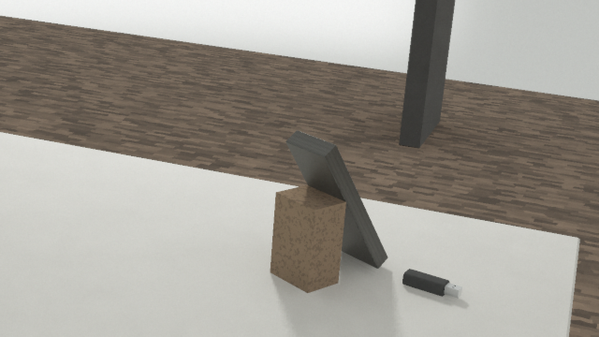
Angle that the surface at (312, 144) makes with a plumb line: 56 deg
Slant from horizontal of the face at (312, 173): 56 deg
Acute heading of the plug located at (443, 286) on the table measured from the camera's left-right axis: 31 deg
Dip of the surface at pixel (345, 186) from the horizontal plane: 89 deg
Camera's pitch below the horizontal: 18 deg
